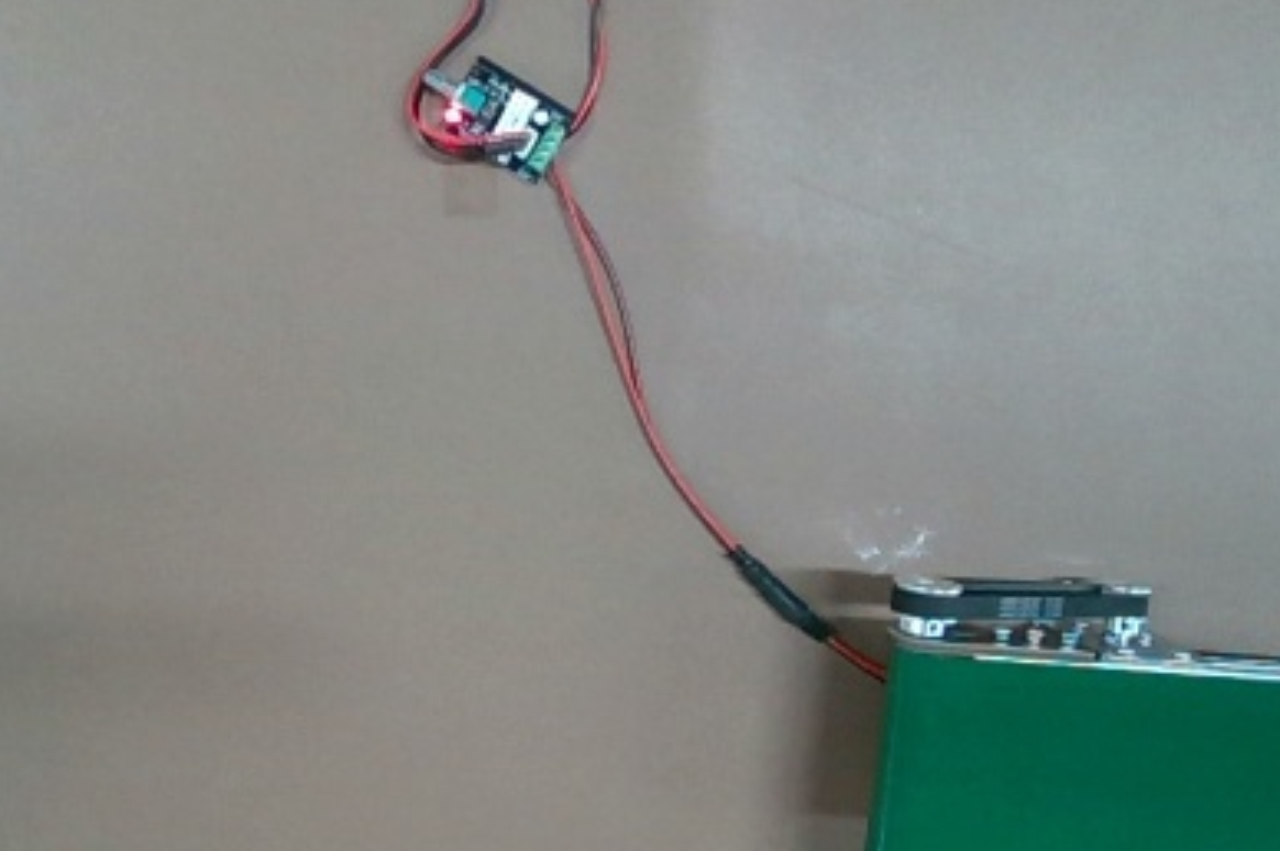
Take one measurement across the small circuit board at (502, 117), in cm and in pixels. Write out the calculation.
True size ≈ 6.3 cm
Edge pixels: (430, 72), (556, 151)
Apparent size = √((556 − 430)² + (151 − 72)²) = 149 px
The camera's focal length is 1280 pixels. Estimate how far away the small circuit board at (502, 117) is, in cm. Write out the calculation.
Distance = focal length × true size / apparent size = 1280 × 6.3 / 149 = 54.1 cm
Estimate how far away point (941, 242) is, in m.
0.568
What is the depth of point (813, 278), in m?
0.569
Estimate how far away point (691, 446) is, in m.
0.577
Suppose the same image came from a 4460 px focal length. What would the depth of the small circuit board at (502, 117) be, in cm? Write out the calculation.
Distance = focal length × true size / apparent size = 4460 × 6.3 / 149 = 188.6 cm
